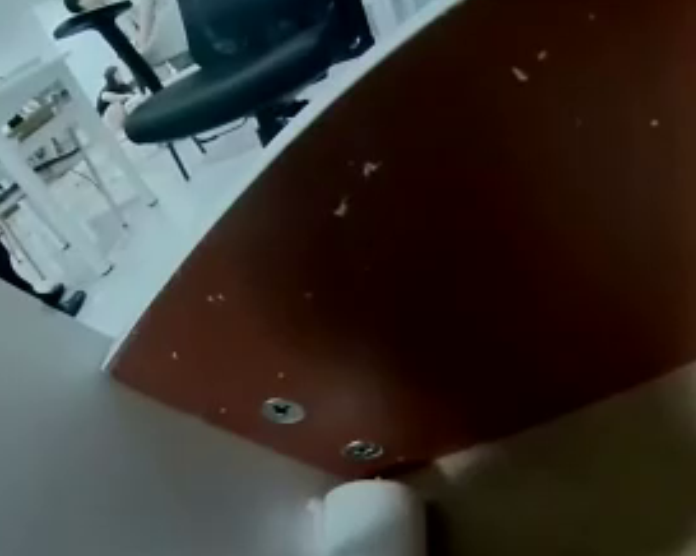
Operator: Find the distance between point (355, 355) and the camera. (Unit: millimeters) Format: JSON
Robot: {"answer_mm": 92}
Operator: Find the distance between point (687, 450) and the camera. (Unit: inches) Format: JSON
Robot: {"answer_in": 2.9}
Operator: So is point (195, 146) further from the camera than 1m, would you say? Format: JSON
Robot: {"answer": true}
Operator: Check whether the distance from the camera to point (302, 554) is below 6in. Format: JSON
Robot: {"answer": true}
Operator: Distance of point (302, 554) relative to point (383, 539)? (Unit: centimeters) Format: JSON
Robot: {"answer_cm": 2.8}
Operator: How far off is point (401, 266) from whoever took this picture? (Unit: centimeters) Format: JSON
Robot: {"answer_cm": 7.6}
